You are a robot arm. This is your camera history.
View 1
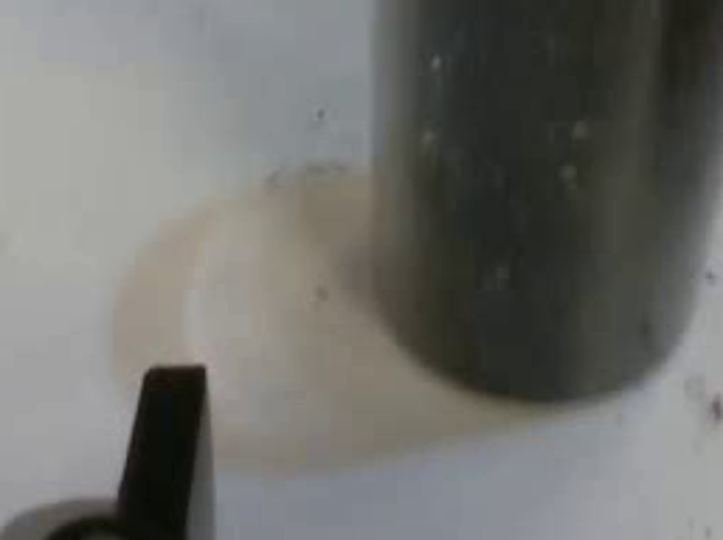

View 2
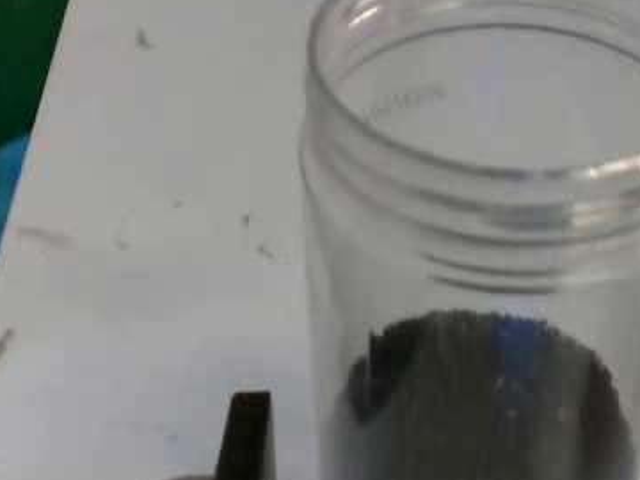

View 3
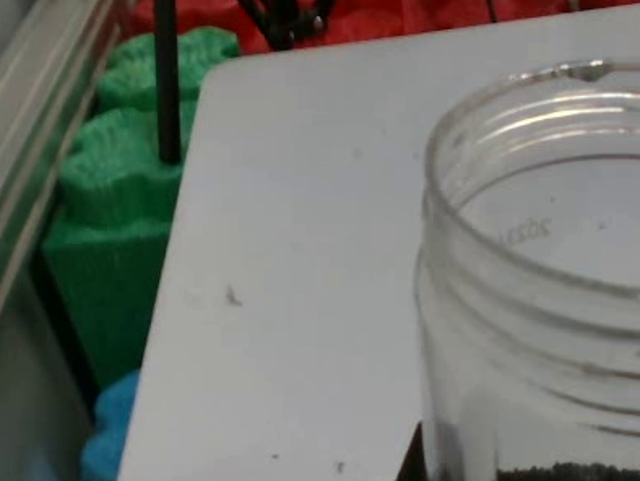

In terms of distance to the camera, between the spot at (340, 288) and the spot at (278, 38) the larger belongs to the spot at (278, 38).
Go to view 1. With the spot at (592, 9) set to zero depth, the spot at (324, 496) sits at 8.0 centimeters.
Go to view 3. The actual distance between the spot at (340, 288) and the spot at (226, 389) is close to 8.0 centimeters.
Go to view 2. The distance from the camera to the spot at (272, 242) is 38.6 centimeters.
